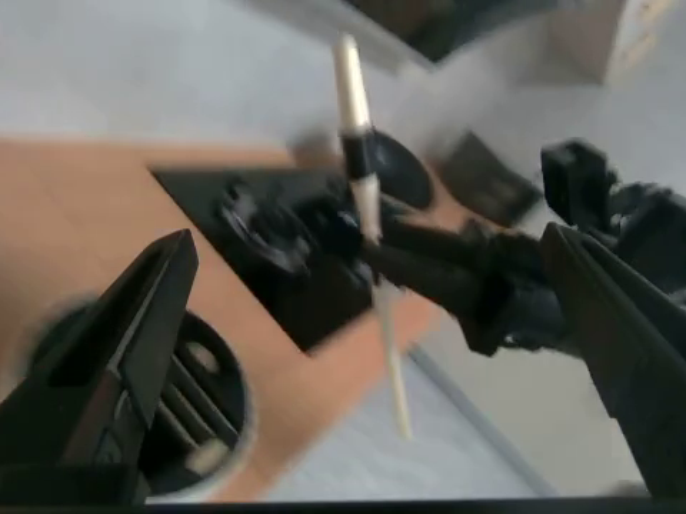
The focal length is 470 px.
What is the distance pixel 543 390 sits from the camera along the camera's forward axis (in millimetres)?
1927

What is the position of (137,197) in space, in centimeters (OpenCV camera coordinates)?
(-26.8, -7.7, 60.6)

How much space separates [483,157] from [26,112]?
141.2 centimetres

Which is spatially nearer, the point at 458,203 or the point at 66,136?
the point at 66,136

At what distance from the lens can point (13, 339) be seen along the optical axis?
1.302 ft

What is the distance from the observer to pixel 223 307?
574mm

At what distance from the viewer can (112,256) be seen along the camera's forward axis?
1.701ft

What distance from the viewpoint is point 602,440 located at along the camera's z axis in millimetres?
1854

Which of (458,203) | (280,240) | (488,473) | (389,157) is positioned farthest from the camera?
(488,473)

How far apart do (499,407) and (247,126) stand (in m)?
1.742

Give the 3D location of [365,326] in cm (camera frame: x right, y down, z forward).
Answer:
(3.4, 11.0, 74.7)

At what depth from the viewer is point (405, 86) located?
1.117 meters

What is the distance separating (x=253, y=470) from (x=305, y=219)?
0.455 m

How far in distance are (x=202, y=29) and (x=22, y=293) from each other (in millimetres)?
404

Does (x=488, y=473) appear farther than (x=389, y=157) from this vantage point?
Yes

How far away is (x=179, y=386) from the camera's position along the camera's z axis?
0.953ft

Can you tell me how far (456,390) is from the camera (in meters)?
2.131

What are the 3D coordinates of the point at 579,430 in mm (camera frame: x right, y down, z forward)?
(959, 705, 1894)

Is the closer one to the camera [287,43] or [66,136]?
[66,136]

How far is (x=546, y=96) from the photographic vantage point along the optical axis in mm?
1686

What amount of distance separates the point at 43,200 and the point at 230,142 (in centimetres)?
38.0

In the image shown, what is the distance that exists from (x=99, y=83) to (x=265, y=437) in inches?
18.26

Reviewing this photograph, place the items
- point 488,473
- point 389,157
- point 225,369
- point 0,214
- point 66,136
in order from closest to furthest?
point 225,369
point 0,214
point 66,136
point 389,157
point 488,473
